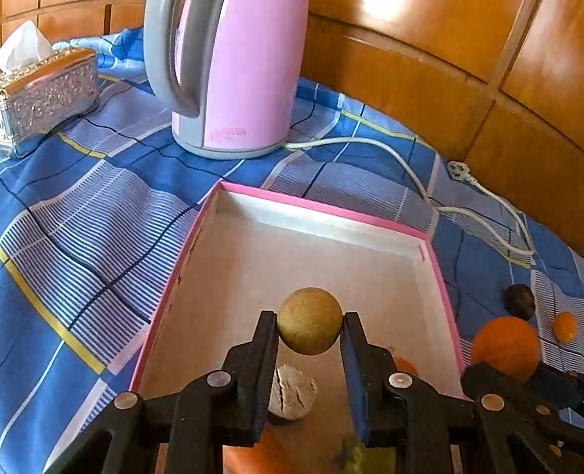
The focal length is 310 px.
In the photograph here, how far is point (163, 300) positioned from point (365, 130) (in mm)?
397

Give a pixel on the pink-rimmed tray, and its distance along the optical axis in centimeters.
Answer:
(310,204), 25.1 centimeters

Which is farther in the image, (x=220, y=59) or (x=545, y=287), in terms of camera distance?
(x=545, y=287)

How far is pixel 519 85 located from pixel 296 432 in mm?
517

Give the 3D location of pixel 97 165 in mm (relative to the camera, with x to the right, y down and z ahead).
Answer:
(-209, -76, 276)

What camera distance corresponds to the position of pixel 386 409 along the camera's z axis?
0.070m

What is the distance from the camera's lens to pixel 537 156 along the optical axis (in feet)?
1.244

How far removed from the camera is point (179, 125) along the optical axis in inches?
11.88

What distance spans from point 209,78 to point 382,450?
31.1 cm

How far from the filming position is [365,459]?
0.388 ft

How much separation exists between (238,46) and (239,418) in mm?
279

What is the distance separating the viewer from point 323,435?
0.148 meters

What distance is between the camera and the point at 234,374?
83 millimetres

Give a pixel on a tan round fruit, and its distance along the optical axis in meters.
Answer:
(310,320), 0.107 meters

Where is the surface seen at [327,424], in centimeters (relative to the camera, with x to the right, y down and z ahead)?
(1.9, 10.8, 15.3)

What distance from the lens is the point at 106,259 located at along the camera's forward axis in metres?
0.195

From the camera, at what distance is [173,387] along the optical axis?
0.147 meters

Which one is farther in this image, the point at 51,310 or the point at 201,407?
the point at 51,310

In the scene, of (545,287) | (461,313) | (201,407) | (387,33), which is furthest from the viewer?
(387,33)
